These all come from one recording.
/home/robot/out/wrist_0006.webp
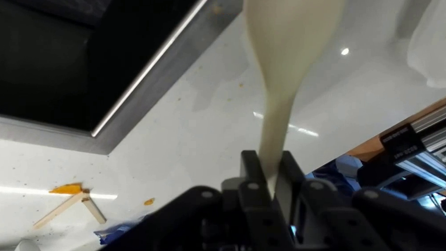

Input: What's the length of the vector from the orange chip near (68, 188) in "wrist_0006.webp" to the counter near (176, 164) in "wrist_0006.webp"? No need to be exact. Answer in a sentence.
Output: I'd say 0.08 m.
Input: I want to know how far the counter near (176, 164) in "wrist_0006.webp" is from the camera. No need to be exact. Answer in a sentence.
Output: I'd say 0.24 m.
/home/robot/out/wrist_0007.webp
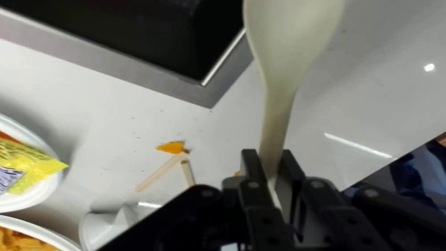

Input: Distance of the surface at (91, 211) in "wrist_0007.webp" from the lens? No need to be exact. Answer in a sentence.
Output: That's 0.32 m.
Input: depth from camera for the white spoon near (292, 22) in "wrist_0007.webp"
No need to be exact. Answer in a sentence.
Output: It's 0.13 m away.
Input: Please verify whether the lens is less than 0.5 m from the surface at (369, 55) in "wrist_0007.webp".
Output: yes
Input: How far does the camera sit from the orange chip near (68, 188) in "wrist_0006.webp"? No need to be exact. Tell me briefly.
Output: Roughly 0.22 m from the viewpoint.
